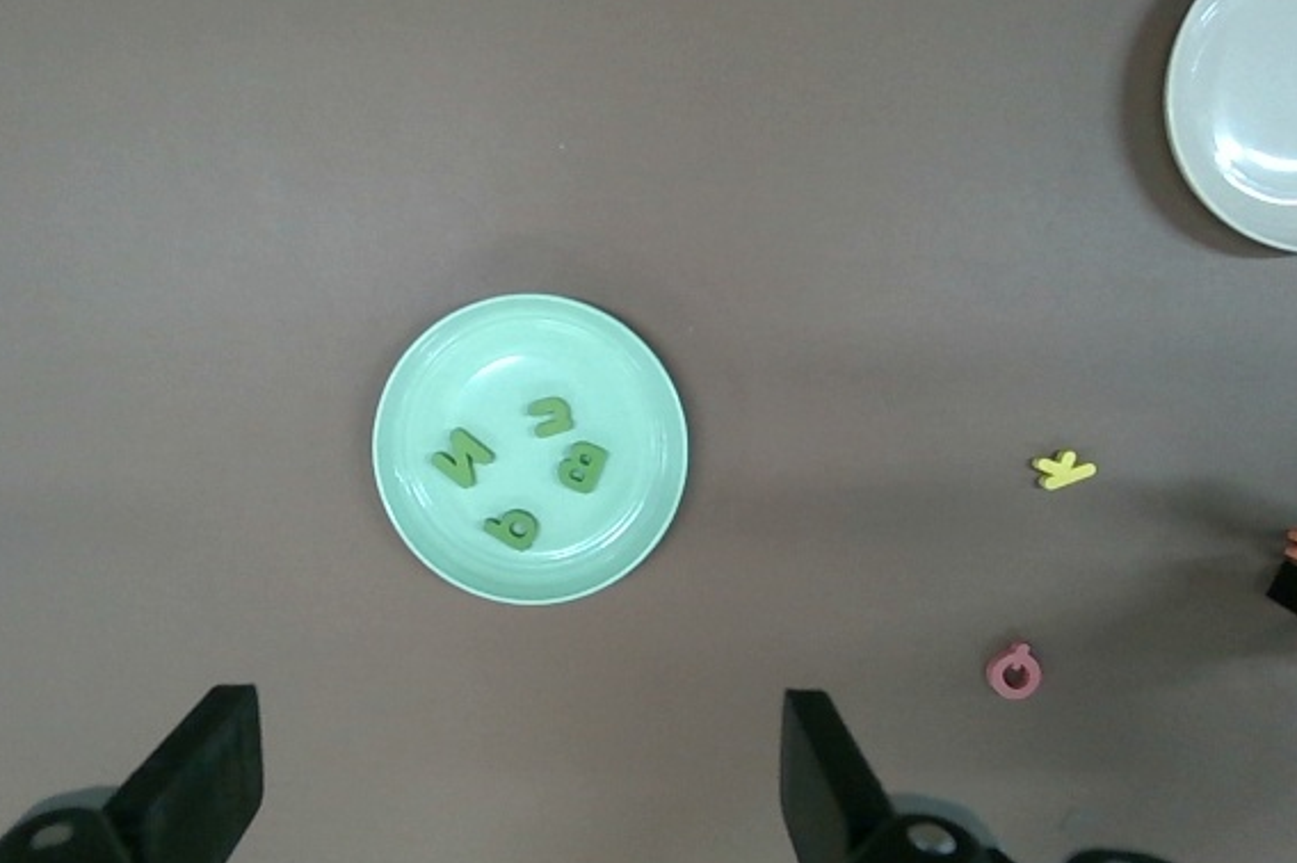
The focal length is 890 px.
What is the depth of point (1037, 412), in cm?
57.3
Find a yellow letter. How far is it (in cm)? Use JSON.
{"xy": [1067, 471], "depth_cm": 57.1}
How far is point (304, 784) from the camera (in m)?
0.621
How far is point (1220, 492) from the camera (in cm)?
57.6
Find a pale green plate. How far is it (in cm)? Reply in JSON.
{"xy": [412, 416], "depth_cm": 57.4}
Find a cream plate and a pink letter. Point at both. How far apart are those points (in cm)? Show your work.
Cream plate: at (1243, 90), depth ≈ 53.2 cm
Pink letter: at (1012, 672), depth ≈ 59.3 cm
Offset in the image plane ≈ 38.7 cm
Depth offset = 59.3 − 53.2 = 6.1 cm
Distance = √(offset in the image plane² + depth offset²) = √(38.7² + 6.1²) = 39.2 cm
